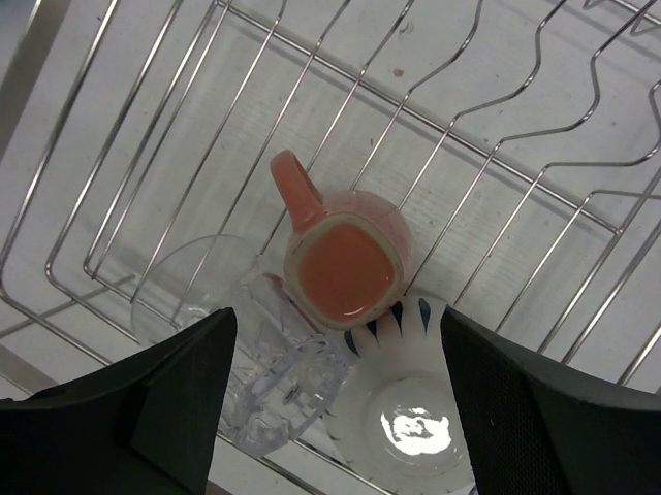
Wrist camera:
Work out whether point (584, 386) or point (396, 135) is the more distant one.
Point (396, 135).
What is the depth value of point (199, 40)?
270 millimeters.
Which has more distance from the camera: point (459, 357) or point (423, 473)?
Point (423, 473).
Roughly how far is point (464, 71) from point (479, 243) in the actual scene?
110 millimeters.
